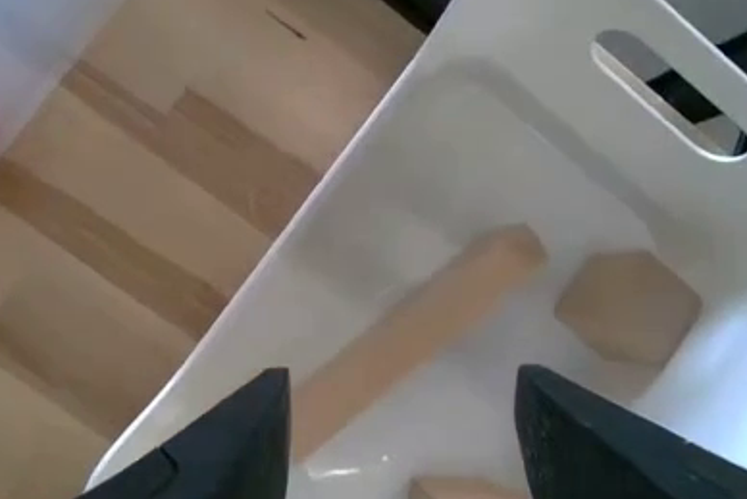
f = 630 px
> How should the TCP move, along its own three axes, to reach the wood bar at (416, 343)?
1.2 cm right / 4.1 cm down / 10.2 cm forward
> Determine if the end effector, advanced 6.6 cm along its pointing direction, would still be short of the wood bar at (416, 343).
yes
